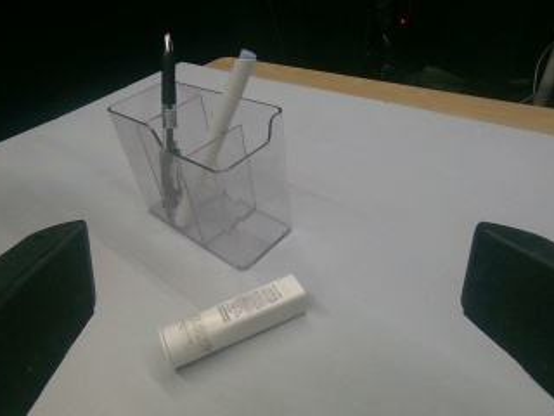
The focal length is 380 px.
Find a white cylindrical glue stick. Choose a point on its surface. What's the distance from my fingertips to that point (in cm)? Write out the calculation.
Where the fingertips would meet: at (265, 236), depth ≈ 11.2 cm
White cylindrical glue stick: at (196, 335), depth ≈ 21.1 cm
Forward = object depth - fingertip depth = 21.1 - 11.2 = 9.9 cm
Right of the fingertips ≈ -3.1 cm
Down from the fingertips ≈ 6.3 cm
Straight-line distance = √(forward² + right² + down²) = √(9.9² + (-3.1)² + 6.3²) = 12.1 cm
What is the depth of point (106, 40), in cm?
96.7
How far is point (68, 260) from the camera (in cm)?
7.7
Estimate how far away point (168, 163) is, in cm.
25.5
